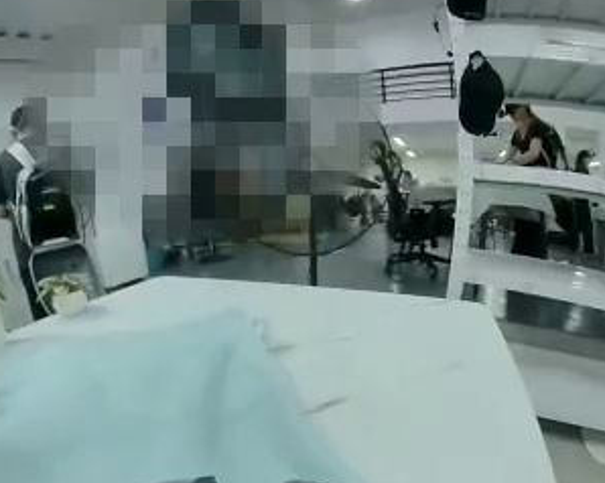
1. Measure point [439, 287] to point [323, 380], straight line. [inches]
88.3 in.
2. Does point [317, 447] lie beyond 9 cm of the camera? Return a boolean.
True
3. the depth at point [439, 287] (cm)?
225.1 cm.
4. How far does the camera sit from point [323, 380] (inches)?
10.0 in.
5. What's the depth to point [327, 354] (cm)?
30.7 cm.
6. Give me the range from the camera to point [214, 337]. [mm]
328 mm.
